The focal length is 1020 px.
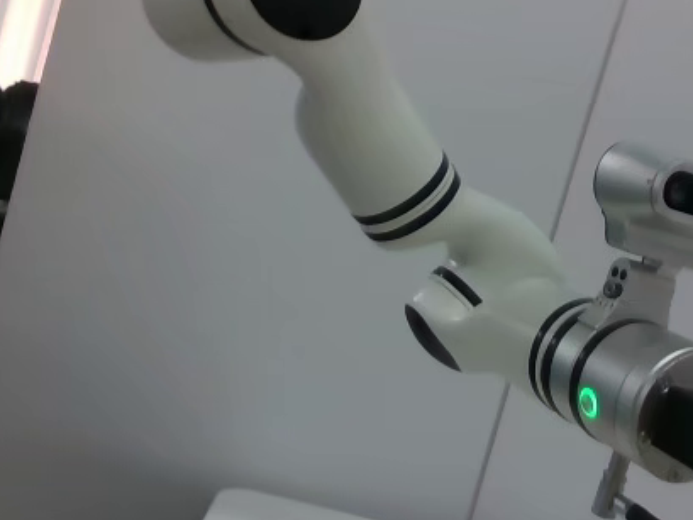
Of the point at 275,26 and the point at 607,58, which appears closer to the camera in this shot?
the point at 275,26

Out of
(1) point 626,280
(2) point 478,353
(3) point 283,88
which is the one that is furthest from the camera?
(3) point 283,88

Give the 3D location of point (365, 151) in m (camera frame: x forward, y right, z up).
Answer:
(0.488, 0.009, 0.051)

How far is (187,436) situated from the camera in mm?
820

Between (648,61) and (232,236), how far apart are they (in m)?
0.352

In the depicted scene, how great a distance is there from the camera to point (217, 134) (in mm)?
798

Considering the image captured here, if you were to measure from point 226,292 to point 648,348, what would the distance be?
458mm

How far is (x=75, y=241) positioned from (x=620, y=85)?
0.440m

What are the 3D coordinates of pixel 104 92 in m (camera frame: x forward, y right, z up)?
(0.795, -0.180, 0.125)

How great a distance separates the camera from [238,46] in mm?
479

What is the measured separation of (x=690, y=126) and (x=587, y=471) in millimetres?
292

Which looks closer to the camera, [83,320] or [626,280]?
[626,280]

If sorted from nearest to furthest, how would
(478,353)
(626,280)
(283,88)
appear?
1. (626,280)
2. (478,353)
3. (283,88)

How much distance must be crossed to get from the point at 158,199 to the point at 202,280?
0.070 m

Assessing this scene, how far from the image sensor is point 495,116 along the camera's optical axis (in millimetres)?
804

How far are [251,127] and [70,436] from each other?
0.917ft

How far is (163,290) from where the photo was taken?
811mm

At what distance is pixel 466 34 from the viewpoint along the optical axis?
0.798 m

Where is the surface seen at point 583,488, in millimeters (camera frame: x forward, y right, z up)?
(829, 195, -189)

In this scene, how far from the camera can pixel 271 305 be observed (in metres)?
0.812

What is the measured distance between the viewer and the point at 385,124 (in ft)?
1.594

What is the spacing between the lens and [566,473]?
82.8 cm

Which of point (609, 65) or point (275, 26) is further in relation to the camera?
point (609, 65)
